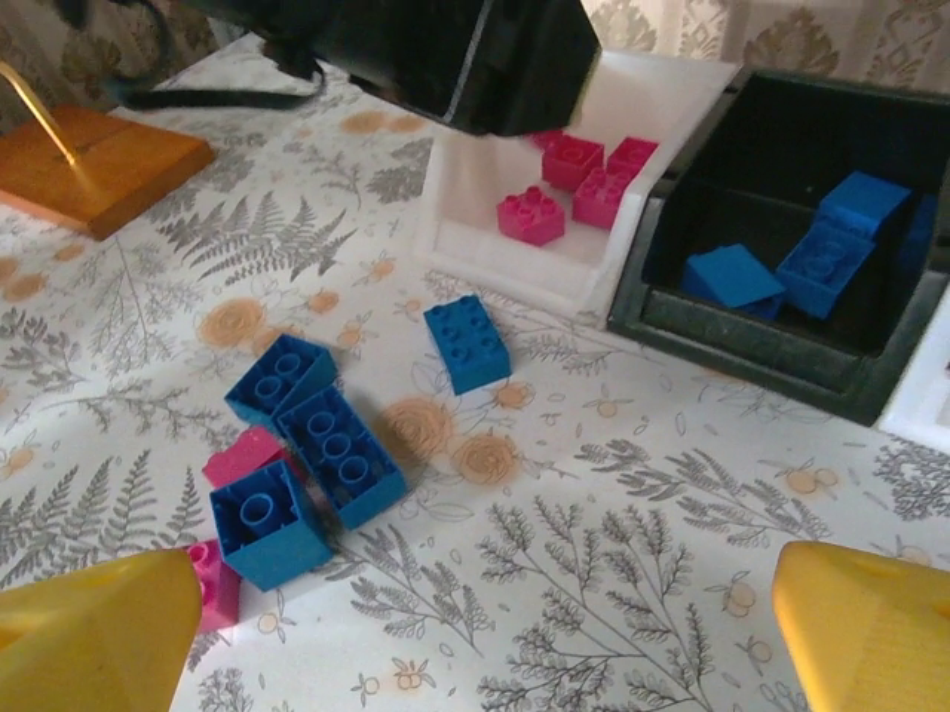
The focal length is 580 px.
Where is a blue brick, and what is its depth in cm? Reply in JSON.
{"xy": [358, 475], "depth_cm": 26.5}
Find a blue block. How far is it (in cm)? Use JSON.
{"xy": [272, 540], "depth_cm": 21.8}
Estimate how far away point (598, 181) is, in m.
0.370
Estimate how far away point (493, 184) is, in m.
0.367
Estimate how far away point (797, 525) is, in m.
0.239
